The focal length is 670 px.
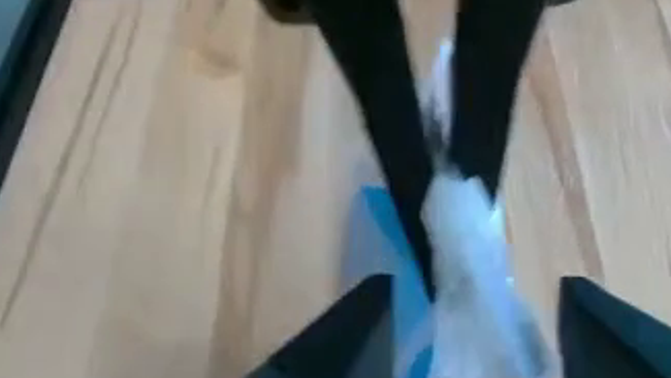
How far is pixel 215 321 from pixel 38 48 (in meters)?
0.180

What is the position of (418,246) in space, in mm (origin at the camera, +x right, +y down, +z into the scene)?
(16, 11, 126)

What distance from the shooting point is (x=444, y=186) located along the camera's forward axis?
4.76 inches

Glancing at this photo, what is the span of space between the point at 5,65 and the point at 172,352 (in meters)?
0.179

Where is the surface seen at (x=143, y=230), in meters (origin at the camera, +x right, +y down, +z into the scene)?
(-0.083, 0.018, 0.305)

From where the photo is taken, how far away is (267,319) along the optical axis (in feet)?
0.936

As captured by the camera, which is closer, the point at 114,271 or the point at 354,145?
the point at 114,271

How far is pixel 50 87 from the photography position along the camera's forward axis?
346 mm

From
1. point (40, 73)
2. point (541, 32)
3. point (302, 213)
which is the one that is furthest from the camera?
point (541, 32)

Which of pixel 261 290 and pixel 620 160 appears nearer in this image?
pixel 261 290

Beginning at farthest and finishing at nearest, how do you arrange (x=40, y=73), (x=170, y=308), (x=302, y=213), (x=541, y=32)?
(x=541, y=32) > (x=40, y=73) > (x=302, y=213) > (x=170, y=308)

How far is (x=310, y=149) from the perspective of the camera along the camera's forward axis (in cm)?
33.9

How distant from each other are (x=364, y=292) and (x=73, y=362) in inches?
8.15

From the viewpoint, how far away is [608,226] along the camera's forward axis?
32.7cm

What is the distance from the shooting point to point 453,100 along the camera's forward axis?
0.120 meters

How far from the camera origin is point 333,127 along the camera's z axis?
0.348m

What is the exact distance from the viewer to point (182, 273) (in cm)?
29.4

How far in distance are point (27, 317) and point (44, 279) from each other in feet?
0.055

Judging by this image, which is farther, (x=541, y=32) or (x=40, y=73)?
(x=541, y=32)

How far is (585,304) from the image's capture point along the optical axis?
0.089 m

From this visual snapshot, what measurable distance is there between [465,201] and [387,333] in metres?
0.039

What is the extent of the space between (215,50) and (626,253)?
0.241 metres

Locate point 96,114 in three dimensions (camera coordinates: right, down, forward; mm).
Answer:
(-114, -36, 340)
